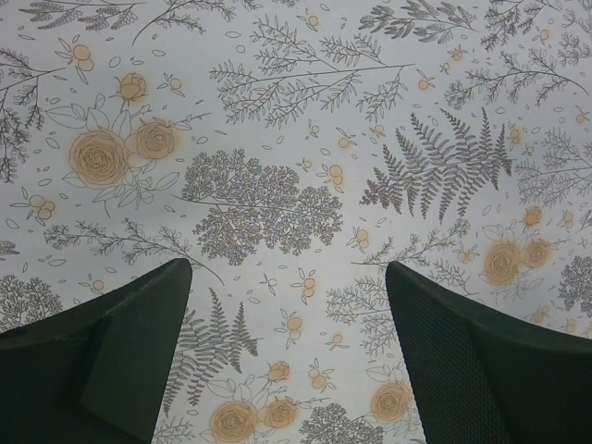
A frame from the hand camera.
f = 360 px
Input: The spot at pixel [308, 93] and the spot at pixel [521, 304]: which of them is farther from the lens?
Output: The spot at pixel [521, 304]
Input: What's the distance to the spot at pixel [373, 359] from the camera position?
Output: About 33.0 cm
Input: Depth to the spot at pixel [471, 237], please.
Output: About 33.9 cm
